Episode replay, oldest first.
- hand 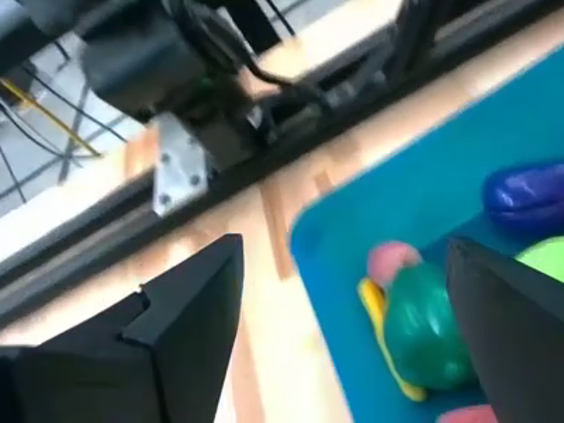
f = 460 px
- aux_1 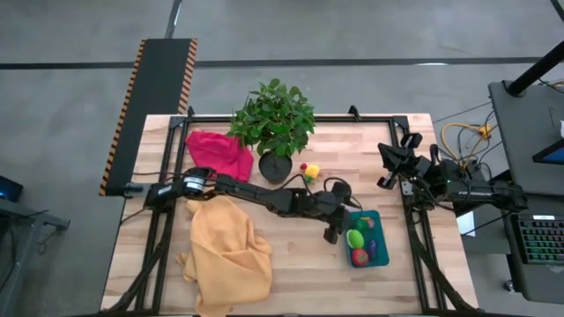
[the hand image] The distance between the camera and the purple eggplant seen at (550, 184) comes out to 0.221 m.
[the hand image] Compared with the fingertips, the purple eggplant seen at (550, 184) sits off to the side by 0.110 m right.
